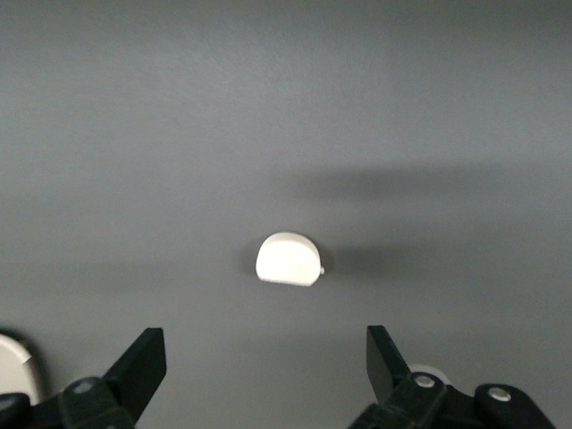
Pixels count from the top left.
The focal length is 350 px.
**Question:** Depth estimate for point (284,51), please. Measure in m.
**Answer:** 0.309 m

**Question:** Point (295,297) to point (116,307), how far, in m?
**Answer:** 0.201 m

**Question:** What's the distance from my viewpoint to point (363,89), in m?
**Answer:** 0.314 m

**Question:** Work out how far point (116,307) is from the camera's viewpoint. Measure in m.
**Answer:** 0.386 m

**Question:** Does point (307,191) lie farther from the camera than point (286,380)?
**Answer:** nope

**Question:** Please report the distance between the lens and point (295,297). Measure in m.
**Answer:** 0.372 m

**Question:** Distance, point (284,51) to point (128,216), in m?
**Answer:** 0.225 m

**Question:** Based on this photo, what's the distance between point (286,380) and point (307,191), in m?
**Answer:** 0.222 m

